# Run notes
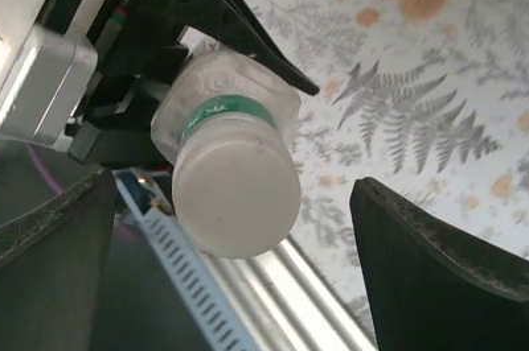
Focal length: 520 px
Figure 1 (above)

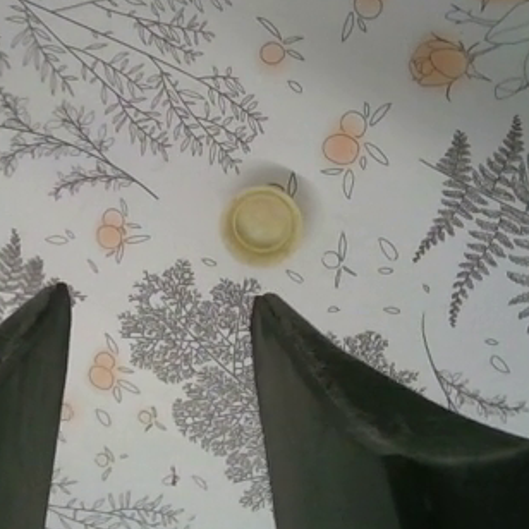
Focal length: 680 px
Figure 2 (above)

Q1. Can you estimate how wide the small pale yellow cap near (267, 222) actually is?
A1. 1.1 inches

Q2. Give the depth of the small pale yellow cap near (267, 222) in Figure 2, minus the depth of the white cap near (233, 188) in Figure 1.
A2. 4.0 inches

